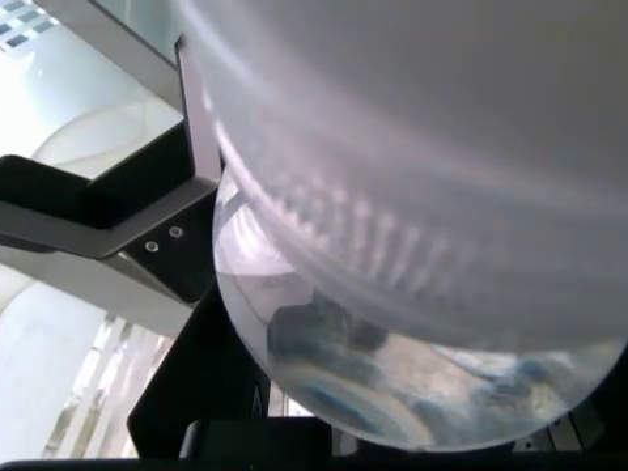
Query: Does the point at [119, 26] lie farther from the camera than the point at [9, 200]? (Y/N)
Result: Y
Query: How much further from the camera does the point at [79, 147] appear to be than the point at [145, 240] in centimeters? Leave out the unit.
Result: 59.1
Query: For this image, determine the depth of the point at [140, 85]. Give it in centimeters. Leave out the unit.
Result: 87.8
Query: depth from camera for the point at [135, 56]
Give it in centimeters. Leave out the unit.
Result: 84.8
Query: From the camera, how far is the point at [206, 145] in centimeters? Leave out the unit.
Result: 17.4
